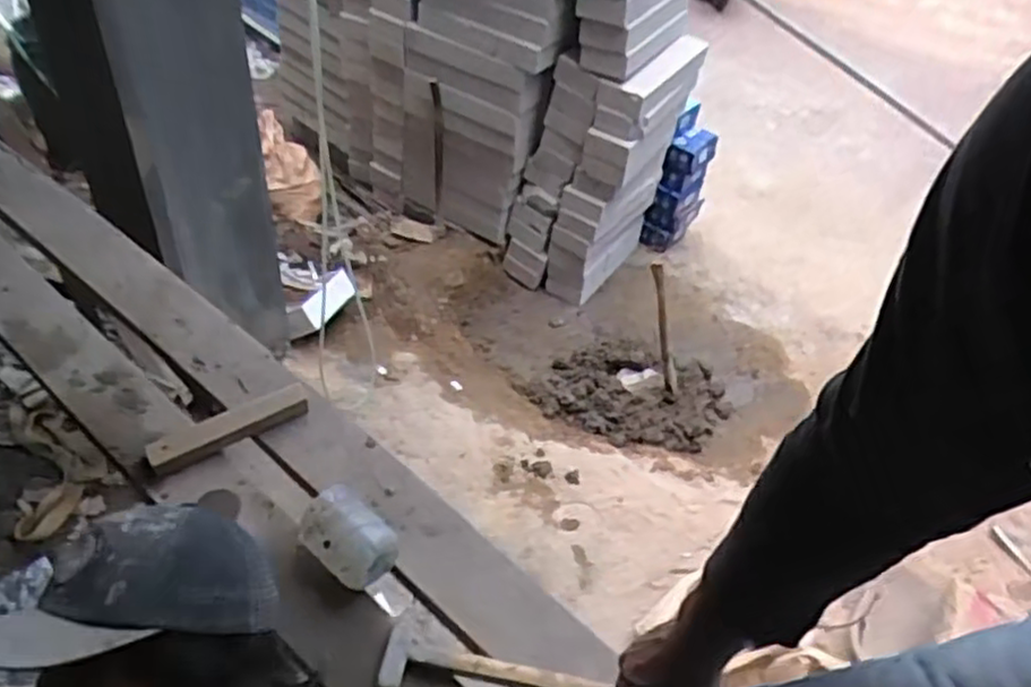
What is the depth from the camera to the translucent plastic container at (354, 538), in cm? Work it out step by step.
Edge pixels: (312, 499), (387, 573)
Actual size across the line of sight ≈ 13.1 cm
Size in the image = √((387 − 312)² + (573 − 499)²) = 105 px
Focal length ≈ 790 px
Distance from the camera = focal length × actual size ÷ size in the image = 790 × 13.1 ÷ 105 = 98.6 cm
